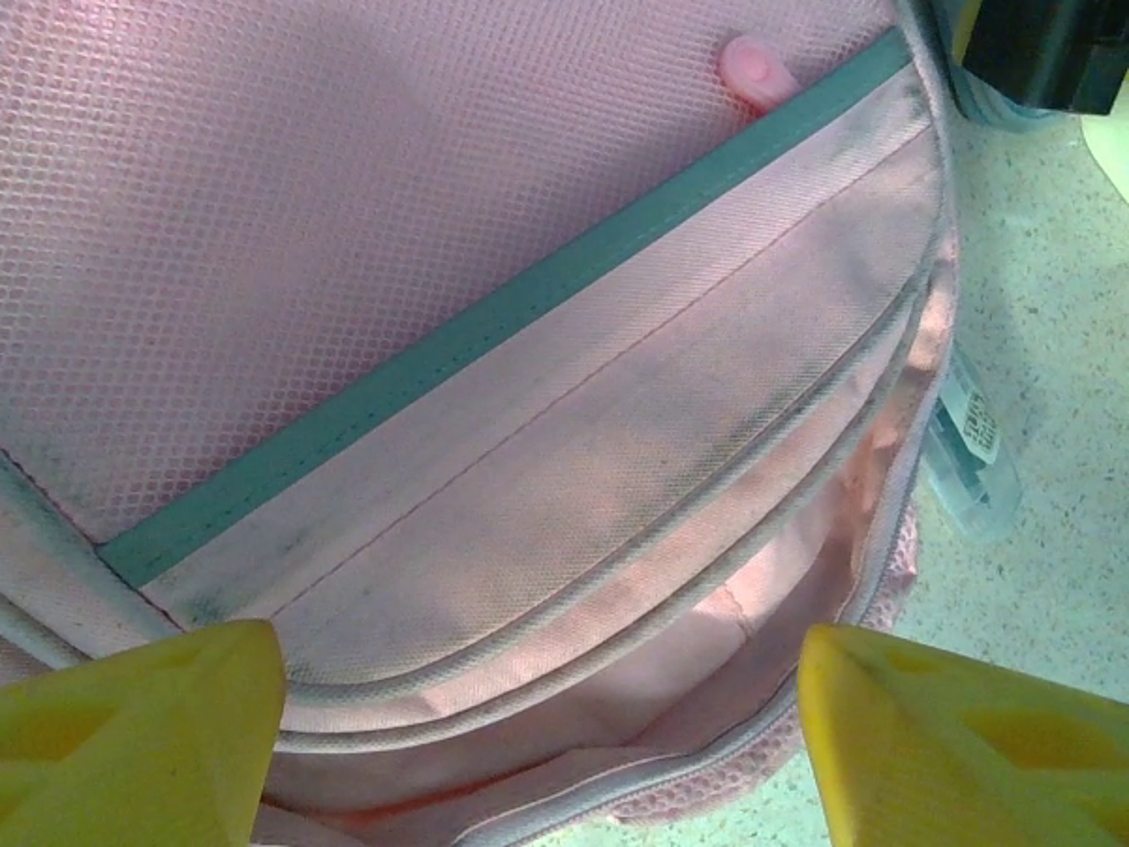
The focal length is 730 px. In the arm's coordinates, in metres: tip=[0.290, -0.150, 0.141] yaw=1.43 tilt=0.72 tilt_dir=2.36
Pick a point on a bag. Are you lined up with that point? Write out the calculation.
Bag: pixel (387, 310)
Spot straight below the gripper: (410, 594)
Offset right in the picture ≈ -0.006 m
Offset up in the picture ≈ 0.055 m
Picture right, in the arm's axes = (cos(yaw), sin(yaw)) = (cos(1.43), sin(1.43)) = (0.140, 0.990)
Picture up, in the arm's axes = (-sin(yaw), cos(yaw)) = (-0.990, 0.140)
Move = offset right × picture right + offset up × picture up = -0.006 × (0.140, 0.990) + 0.055 × (-0.990, 0.140) = (-0.055, 0.002) m
Goal = tip + move = (0.290, -0.150) + (-0.055, 0.002) = (0.235, -0.148) m
Length of the move = √((-0.055)² + 0.002²) = 0.055 m
Lined up (within 0.02 m)? 0.055 ≥ 0.02, so no
